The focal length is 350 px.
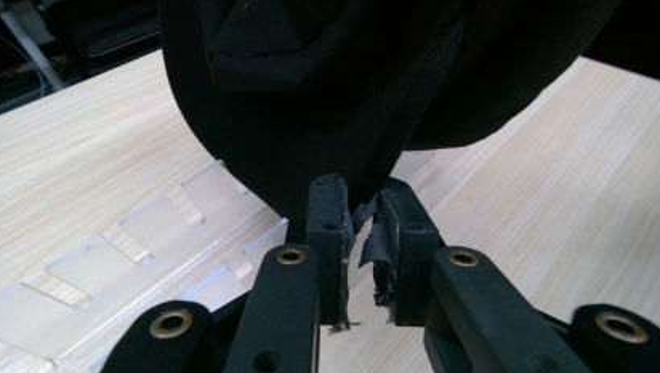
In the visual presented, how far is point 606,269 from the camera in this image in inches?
9.19

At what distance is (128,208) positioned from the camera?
0.28 m

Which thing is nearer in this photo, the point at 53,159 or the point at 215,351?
the point at 215,351

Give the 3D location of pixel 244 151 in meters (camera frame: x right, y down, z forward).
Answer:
(-0.050, -0.021, 0.203)

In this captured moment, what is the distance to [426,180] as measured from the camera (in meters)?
0.29

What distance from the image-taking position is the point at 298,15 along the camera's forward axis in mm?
133

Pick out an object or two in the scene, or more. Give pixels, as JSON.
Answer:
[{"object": "clear plastic tray", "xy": [133, 260]}]

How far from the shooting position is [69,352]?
213 mm

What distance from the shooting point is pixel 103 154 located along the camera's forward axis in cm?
32.8

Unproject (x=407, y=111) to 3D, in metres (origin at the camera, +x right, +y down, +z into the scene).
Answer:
(0.022, -0.022, 0.101)

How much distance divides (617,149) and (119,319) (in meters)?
0.42

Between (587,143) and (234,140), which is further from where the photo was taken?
(587,143)

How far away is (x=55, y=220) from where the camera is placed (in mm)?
280

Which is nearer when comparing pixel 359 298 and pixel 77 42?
pixel 359 298

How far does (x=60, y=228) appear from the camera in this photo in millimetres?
275

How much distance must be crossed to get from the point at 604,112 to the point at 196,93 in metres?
0.37

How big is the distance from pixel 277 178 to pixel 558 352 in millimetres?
159

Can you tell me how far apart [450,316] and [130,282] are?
21.4 centimetres
